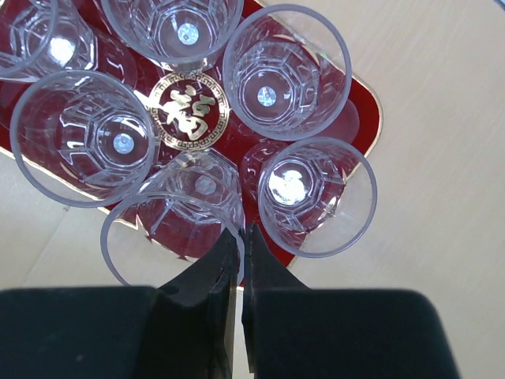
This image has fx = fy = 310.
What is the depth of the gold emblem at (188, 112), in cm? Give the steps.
Physical size ≈ 5.0 cm
Endpoints: (188, 75), (188, 149)
Size in pixels = 149 − 75 = 74 px
Depth = focal length × physical size ÷ size in pixels = 310 × 5.0 ÷ 74 = 20.9 cm
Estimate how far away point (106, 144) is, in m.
0.205
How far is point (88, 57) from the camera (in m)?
0.199
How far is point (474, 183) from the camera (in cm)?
25.0
